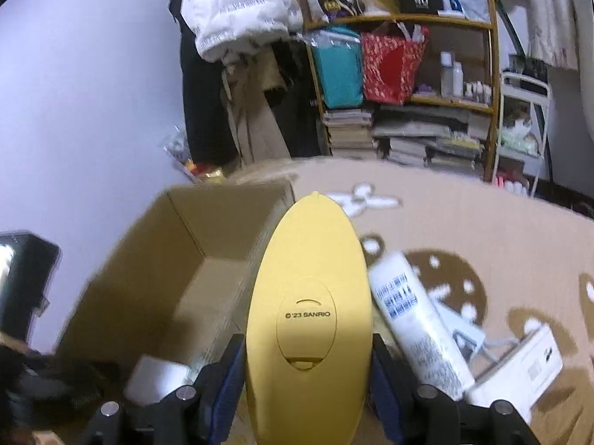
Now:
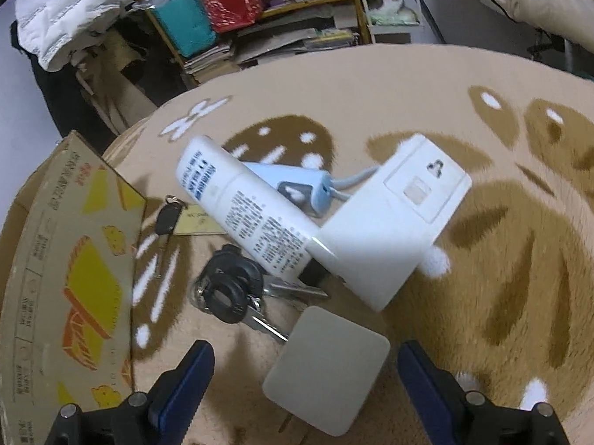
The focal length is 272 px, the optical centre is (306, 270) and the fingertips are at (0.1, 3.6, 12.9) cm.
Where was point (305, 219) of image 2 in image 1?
[467, 369]
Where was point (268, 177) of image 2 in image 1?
[446, 321]
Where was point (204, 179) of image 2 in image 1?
[404, 304]
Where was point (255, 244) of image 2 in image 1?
[427, 373]
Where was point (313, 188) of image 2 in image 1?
[476, 345]
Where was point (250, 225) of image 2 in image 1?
[430, 359]
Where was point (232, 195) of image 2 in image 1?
[426, 330]
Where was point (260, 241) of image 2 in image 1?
[433, 373]
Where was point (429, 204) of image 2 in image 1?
[537, 380]
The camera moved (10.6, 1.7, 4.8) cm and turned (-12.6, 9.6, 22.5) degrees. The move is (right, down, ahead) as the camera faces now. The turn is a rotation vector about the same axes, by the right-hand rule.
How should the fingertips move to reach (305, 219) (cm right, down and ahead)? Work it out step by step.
Match in image 1: (467, 369)
Lens distortion: too large to triangulate
Estimated depth ≈ 15.0 cm
Right of the camera = (x - centre x) * depth / focal length = (305 - 306) * 15.0 / 272 = -0.1 cm
Down from the camera = (y - centre y) * depth / focal length = (219 - 270) * 15.0 / 272 = -2.8 cm
From the fingertips = (right, down, depth) - fingertips = (-0.1, -2.8, 15.0) - (0.1, 3.6, 12.9) = (-0.2, -6.4, 2.1) cm
Between the fingers? no
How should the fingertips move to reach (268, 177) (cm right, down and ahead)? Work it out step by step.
Match in image 1: (446, 321)
Lens distortion: too large to triangulate
Estimated depth ≈ 16.8 cm
Right of the camera ≈ -2.5 cm
Down from the camera ≈ -6.0 cm
From the fingertips = (right, down, depth) - fingertips = (-2.5, -6.0, 16.8) - (0.1, 3.6, 12.9) = (-2.6, -9.6, 3.9) cm
Between the fingers? no
